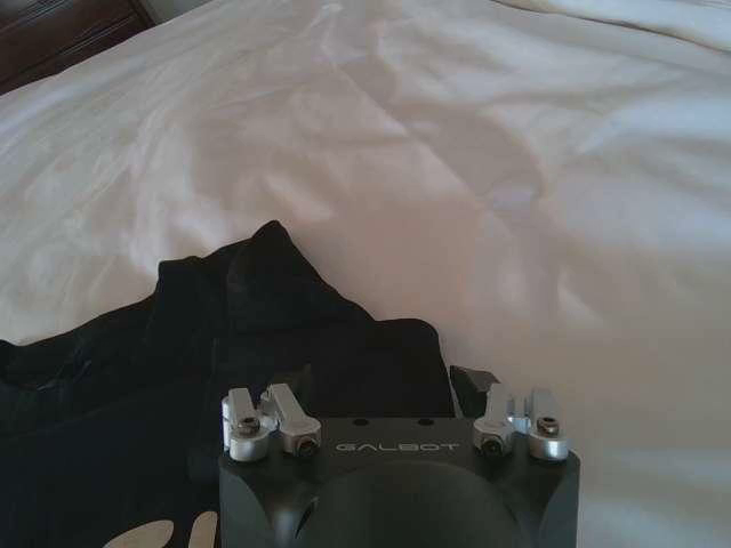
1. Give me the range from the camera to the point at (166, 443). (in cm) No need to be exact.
25 cm
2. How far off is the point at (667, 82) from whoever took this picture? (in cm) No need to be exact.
28 cm
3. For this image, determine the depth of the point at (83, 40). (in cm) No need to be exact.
220 cm
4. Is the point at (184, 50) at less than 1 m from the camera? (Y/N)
Y
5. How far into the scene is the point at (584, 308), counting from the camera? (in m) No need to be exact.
0.22 m
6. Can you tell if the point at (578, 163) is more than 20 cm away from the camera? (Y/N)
Y
